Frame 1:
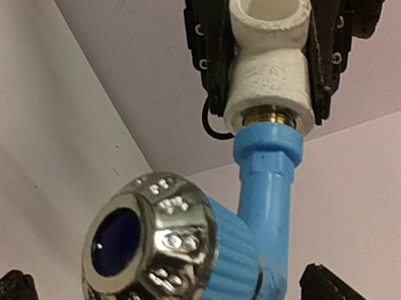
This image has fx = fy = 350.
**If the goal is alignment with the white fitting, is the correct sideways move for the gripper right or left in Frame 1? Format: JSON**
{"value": "right"}

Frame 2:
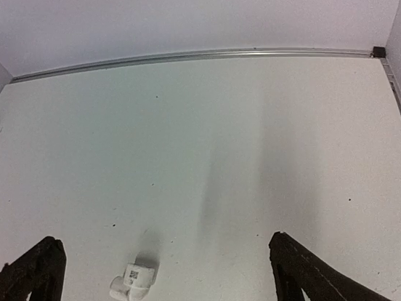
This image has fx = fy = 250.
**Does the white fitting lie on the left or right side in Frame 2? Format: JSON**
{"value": "left"}

